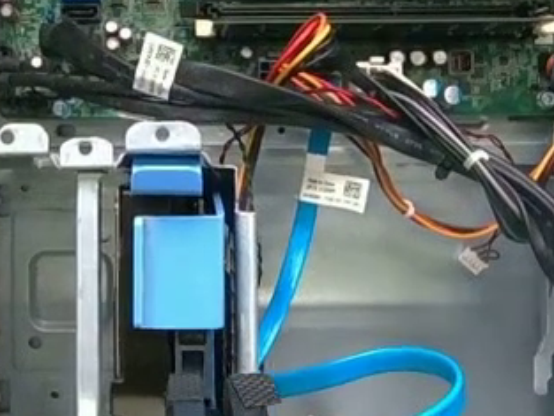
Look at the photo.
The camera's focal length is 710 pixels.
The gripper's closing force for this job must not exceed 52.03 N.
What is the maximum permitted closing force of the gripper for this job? The maximum permitted closing force is 52.03 N.
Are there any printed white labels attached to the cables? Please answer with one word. Yes
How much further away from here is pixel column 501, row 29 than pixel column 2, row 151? About 14.4 cm
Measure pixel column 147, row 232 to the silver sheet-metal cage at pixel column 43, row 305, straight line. About 17.1 cm
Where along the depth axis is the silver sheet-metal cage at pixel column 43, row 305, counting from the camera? About 31.1 cm
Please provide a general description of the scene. The photo shows the inside of a metal computer chassis, with part of a green circuit board along the top. Bundles of black and multicoloured wires run across the upper area, and a flat blue cable hangs down and curves near the bottom. A bright blue plastic part sits in a metal frame on the left, and dark textured fingertips are visible at the lower edge.
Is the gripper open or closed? The gripper appears open.
